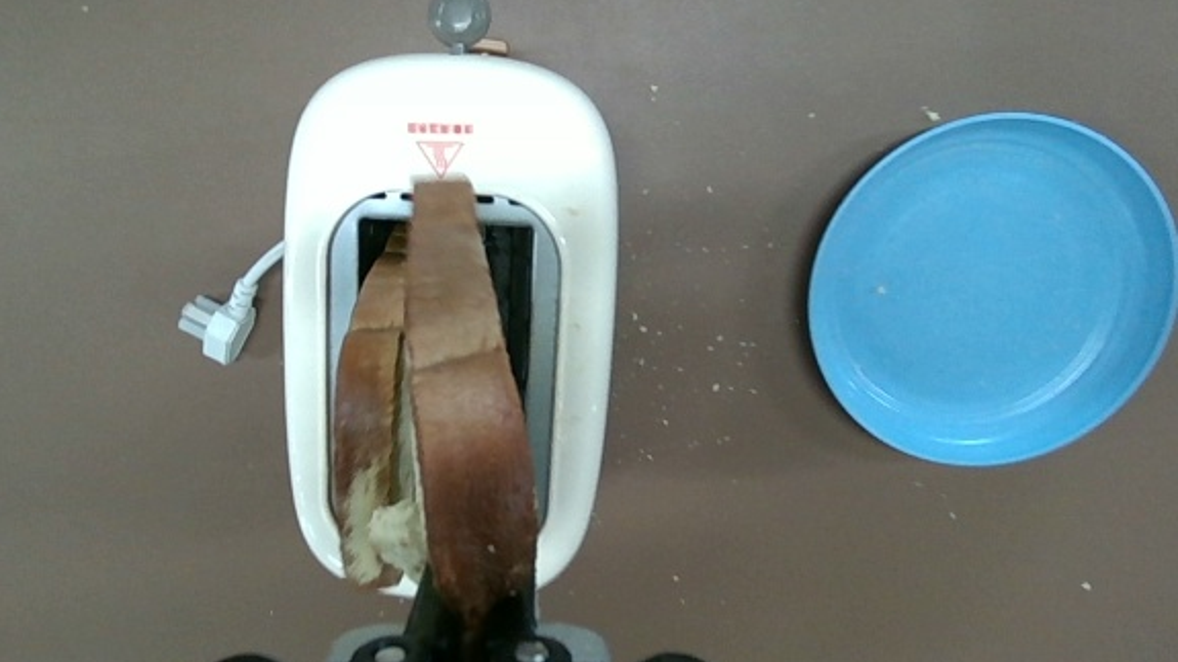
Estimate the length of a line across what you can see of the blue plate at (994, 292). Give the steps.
True span ≈ 19.7 cm
Edge pixels: (993, 113), (993, 464)
Span in the image = 464 − 113 = 351 px
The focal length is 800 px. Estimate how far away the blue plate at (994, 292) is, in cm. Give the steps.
Depth = focal length × true span / span in the image = 800 × 19.7 / 351 = 44.9 cm
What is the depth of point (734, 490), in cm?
48.5
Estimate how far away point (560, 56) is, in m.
0.437
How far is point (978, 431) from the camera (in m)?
0.456
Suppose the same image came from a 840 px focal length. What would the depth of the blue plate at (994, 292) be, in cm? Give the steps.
Depth = focal length × true span / span in the image = 840 × 19.7 / 351 = 47.1 cm
